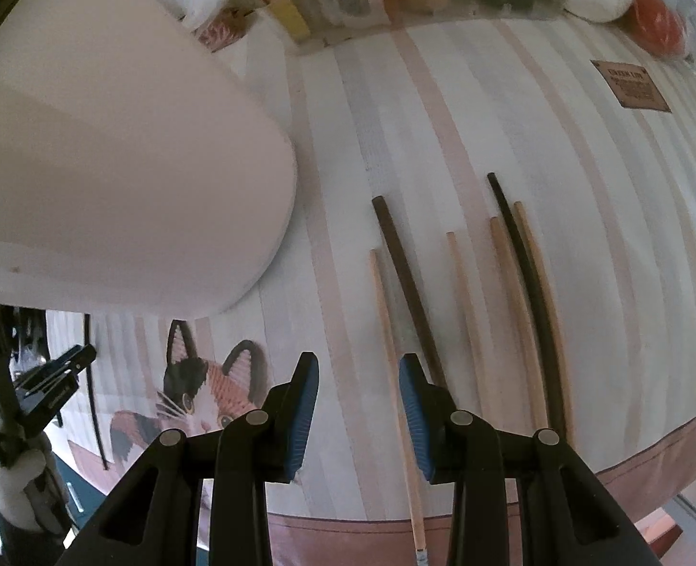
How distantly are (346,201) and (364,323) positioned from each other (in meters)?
0.07

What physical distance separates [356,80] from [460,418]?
0.651 feet

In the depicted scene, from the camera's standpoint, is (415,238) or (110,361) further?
(110,361)

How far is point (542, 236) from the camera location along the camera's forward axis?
0.13 metres

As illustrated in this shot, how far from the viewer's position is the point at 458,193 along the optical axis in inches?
5.58

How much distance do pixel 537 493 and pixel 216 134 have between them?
0.16m

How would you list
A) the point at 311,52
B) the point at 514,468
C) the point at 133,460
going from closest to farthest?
1. the point at 514,468
2. the point at 311,52
3. the point at 133,460

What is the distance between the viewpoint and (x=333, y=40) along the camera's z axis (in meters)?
0.17

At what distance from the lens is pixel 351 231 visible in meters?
0.16

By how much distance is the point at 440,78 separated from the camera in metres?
0.15

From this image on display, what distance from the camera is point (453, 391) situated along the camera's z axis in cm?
13.5

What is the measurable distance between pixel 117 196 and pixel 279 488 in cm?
18.7

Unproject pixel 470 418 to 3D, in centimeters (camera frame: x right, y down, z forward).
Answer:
(3.6, 4.0, 7.6)

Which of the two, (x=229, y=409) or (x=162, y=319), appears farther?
(x=162, y=319)

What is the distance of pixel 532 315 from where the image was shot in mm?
128

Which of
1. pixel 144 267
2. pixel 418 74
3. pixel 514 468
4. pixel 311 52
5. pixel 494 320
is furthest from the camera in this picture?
pixel 311 52

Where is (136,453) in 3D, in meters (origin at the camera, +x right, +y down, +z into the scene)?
(-0.215, 0.169, 0.204)

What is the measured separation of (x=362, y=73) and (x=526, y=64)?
4.55 inches

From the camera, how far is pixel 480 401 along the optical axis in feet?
0.43

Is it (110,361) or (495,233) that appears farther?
(110,361)

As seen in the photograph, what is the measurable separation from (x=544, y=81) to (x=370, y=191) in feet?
0.48

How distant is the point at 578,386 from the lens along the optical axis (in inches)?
4.51

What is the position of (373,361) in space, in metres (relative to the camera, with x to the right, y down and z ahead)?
(0.013, 0.040, 0.148)
